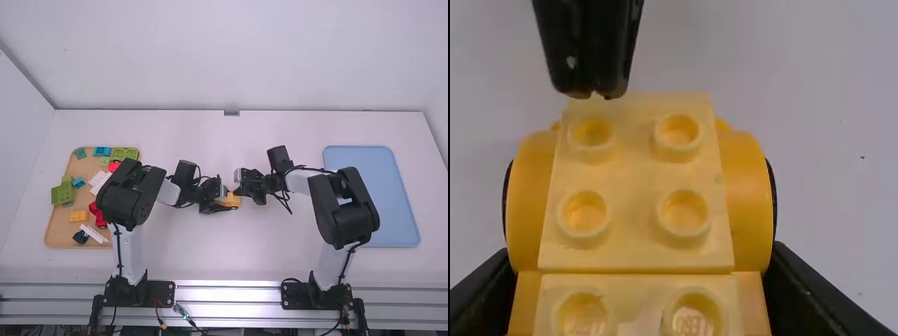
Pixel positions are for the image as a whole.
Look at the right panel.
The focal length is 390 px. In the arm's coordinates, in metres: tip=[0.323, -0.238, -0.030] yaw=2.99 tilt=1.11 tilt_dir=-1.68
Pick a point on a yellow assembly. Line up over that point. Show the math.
Yellow assembly: at (630, 184)
Where the gripper would land: (639, 268)
Error right in the picture: about 0.001 m
Error up in the picture: about 0.005 m
Picture right, in the arm's axes = (cos(yaw), sin(yaw)) = (cos(2.99), sin(2.99)) = (-0.989, 0.151)
Picture up, in the arm's axes = (-sin(yaw), cos(yaw)) = (-0.151, -0.989)
Move = error right * picture right + error up * picture up = 0.001 * (-0.989, 0.151) + 0.005 * (-0.151, -0.989) = (-0.002, -0.005) m
Goal = tip + move = (0.323, -0.238) + (-0.002, -0.005) = (0.321, -0.243) m
Length of the move = sqrt((-0.002)^2 + (-0.005)^2) = 0.005 m
Lined up to begin with (within 0.02 m)? 0.005 < 0.02, so yes
